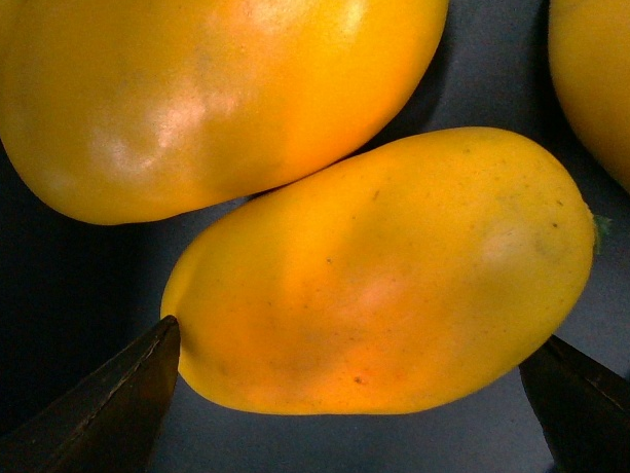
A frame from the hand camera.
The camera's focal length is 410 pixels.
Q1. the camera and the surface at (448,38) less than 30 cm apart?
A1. yes

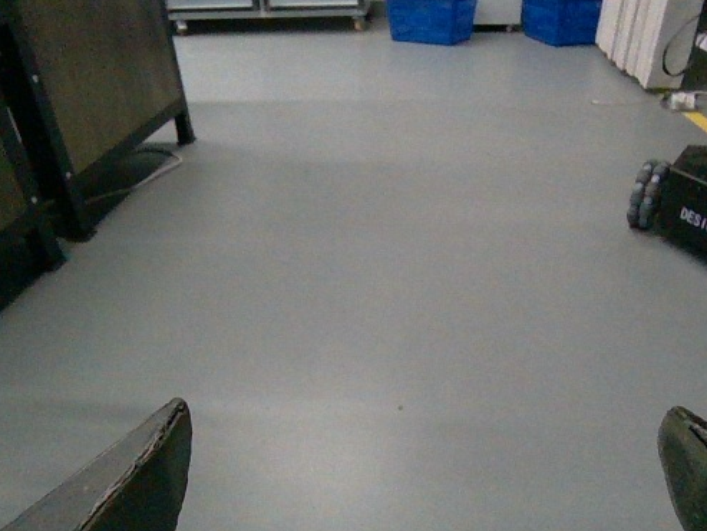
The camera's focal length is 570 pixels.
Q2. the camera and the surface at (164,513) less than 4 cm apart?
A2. no

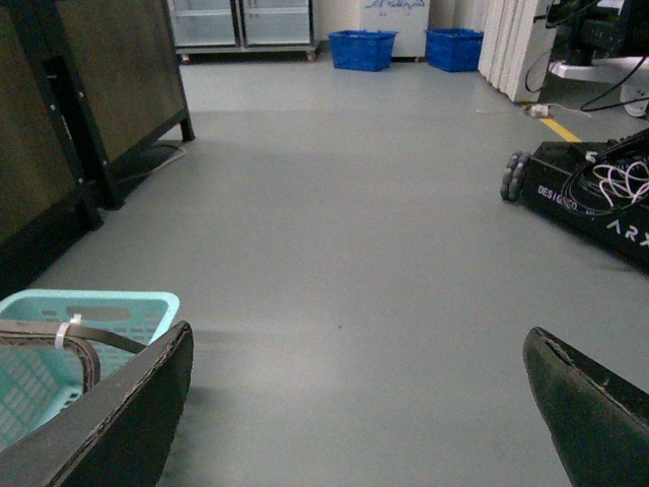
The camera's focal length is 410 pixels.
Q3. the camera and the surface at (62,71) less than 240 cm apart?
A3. yes

